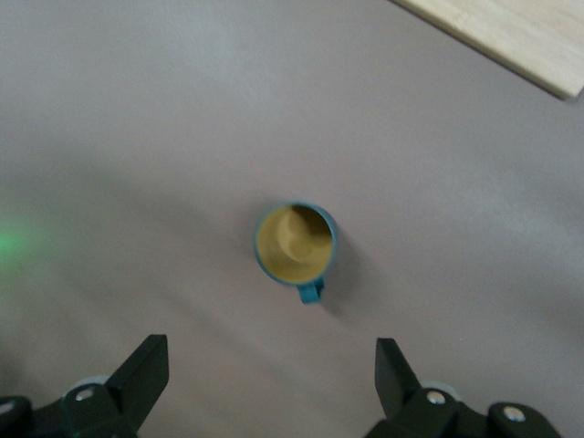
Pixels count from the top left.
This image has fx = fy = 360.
How far to go forward till I'm level with the cutting board seen at (534,36)? -> 23.1 cm
Distance of the cup seen at (295,237) from the gripper fingertips? -> 27.8 cm
In the image from the wrist camera, what shift lines the gripper up on the cutting board seen at (534,36)? -> right by 26.5 cm / up by 24.1 cm
